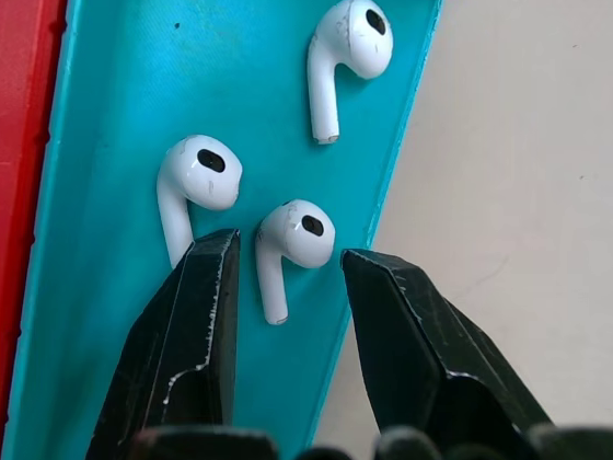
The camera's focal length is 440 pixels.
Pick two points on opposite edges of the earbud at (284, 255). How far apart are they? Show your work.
True size ≈ 2.4 cm
Endpoints: (260, 290), (319, 208)
Size in the image = √((319 − 260)² + (290 − 208)²) = 101 px
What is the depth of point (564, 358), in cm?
13.2
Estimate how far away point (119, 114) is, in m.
0.09
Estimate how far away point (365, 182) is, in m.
0.11
